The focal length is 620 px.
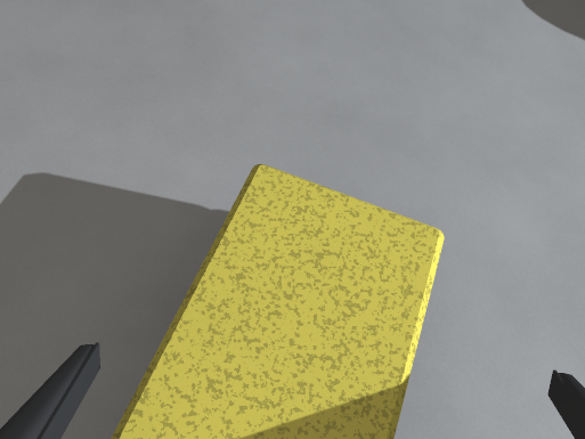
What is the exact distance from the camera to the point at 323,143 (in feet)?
0.74

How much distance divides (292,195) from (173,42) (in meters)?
0.11

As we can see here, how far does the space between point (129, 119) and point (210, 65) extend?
41mm

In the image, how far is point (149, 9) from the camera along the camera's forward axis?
0.26 meters

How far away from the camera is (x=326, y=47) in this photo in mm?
256

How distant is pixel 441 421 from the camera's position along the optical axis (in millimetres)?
176

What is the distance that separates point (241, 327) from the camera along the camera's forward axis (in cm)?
15.1

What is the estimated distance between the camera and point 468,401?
0.591 ft

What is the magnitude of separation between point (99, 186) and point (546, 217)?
15.5 centimetres

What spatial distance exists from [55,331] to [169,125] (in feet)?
0.27

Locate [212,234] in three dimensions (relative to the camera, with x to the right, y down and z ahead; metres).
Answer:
(-0.026, 0.005, 0.200)

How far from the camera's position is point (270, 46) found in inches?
9.93

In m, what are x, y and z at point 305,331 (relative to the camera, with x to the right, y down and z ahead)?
(0.003, 0.027, 0.153)

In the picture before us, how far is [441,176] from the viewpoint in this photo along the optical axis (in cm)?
22.6

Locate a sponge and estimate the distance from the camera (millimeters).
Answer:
[285,342], 151 millimeters
